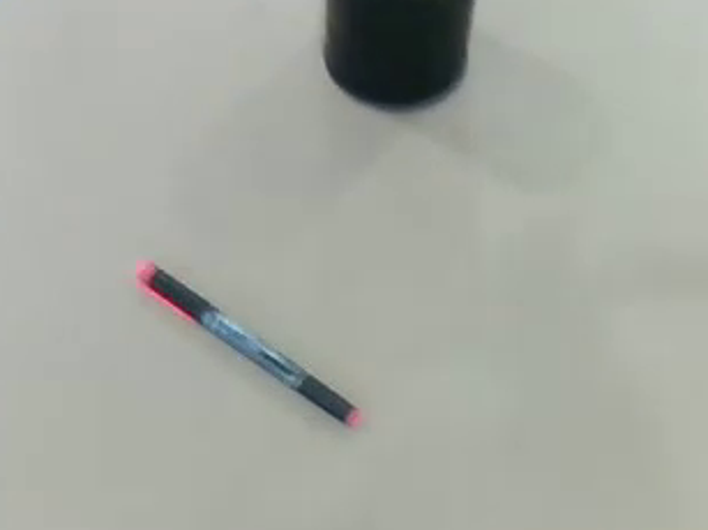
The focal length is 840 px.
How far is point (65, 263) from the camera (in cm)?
42.4
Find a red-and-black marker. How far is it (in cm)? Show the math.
Location: (178, 296)
Edges: (136, 268), (358, 418)
Span in pixels = sqrt((358 - 136)^2 + (418 - 268)^2) = 268 px
Actual span ≈ 13.7 cm
Distance from the camera = focal length * actual span / span in pixels = 840 * 13.7 / 268 = 42.9 cm
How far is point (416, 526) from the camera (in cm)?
39.3
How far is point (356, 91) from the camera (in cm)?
44.5
